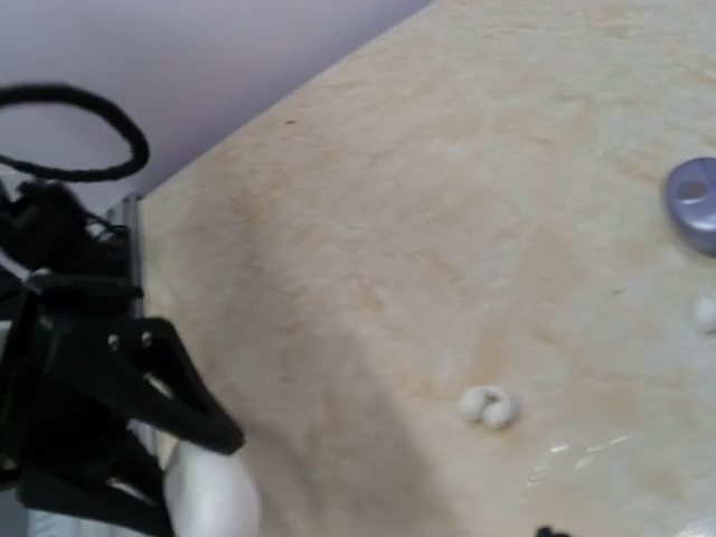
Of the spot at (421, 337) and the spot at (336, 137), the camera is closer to the spot at (421, 337).
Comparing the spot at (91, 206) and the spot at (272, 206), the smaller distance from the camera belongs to the spot at (272, 206).
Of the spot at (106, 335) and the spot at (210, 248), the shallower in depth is the spot at (106, 335).
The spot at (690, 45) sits 41 cm from the camera.
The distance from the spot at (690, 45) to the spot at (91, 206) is 75 cm.
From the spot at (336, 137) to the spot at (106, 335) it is 41 cm.
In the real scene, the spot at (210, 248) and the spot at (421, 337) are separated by 28 cm, point to point.
